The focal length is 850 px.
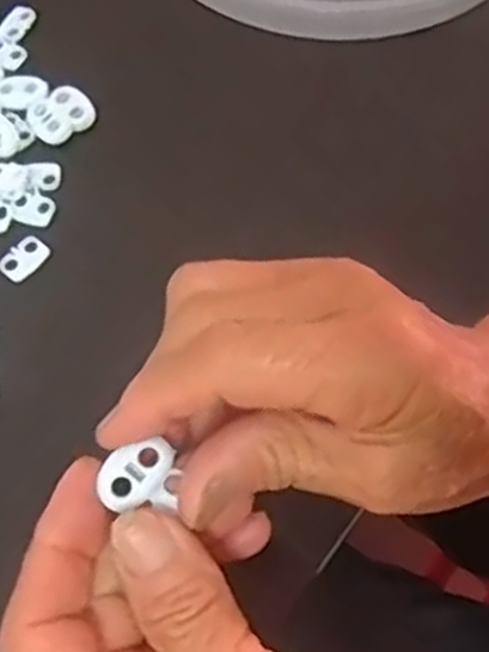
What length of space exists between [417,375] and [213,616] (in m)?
0.079

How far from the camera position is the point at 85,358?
0.339 metres

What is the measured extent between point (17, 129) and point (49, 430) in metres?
0.128

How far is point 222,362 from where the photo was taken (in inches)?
8.43

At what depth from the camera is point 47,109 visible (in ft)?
1.196

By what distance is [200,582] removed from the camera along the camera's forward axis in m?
0.222

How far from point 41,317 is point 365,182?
0.149 metres

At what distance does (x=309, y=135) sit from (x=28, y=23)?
135 mm

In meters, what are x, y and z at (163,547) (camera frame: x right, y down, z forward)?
(-0.020, 0.057, 0.227)

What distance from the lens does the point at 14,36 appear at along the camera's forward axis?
1.268 ft

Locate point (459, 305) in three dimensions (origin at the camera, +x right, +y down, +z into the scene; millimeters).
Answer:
(97, -9, 374)

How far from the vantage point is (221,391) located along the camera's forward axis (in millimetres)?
214

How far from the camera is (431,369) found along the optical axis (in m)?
0.211

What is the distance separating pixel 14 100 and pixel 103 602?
22.4 cm

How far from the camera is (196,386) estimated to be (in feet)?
0.710

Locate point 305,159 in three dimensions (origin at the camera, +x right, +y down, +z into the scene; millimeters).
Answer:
(28, -75, 377)

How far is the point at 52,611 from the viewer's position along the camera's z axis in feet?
0.715
